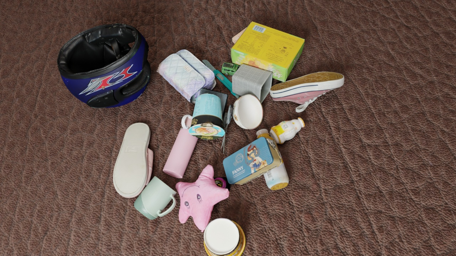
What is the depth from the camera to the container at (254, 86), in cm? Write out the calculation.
Edge pixels: (232, 75), (270, 89)
Real size across the line of sight ≈ 13.6 cm
Size in the image = √((270 - 232)² + (89 - 75)²) = 40 px
Focal length ≈ 330 px
Depth = focal length · real size / size in the image = 330 · 13.6 / 40 = 112.2 cm
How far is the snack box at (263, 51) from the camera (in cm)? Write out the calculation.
Edge pixels: (234, 42), (294, 65)
Real size across the line of sight ≈ 22.5 cm
Size in the image = √((294 - 234)² + (65 - 42)²) = 64 px
Depth = focal length · real size / size in the image = 330 · 22.5 / 64 = 116.0 cm
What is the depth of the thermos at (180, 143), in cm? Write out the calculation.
Edge pixels: (192, 116), (170, 175)
Real size across the line of sight ≈ 20.0 cm
Size in the image = √((192 - 170)² + (175 - 116)²) = 63 px
Depth = focal length · real size / size in the image = 330 · 20.0 / 63 = 104.8 cm
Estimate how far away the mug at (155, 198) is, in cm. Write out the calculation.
Edge pixels: (168, 186), (145, 216)
Real size across the line of sight ≈ 11.4 cm
Size in the image = √((168 - 145)² + (216 - 186)²) = 38 px
Depth = focal length · real size / size in the image = 330 · 11.4 / 38 = 99.0 cm
